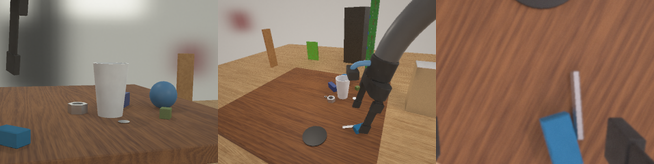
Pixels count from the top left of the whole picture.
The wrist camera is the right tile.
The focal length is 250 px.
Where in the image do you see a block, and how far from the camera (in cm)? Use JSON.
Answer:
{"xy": [561, 140], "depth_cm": 23.5}

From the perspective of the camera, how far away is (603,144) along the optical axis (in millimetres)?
265

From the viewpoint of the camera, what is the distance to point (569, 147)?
236 millimetres

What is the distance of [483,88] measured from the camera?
0.815 ft

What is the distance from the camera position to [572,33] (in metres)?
0.262

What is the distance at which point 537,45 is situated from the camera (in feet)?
0.844

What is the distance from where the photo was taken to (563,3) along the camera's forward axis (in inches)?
10.22

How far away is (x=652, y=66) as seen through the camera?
0.898ft
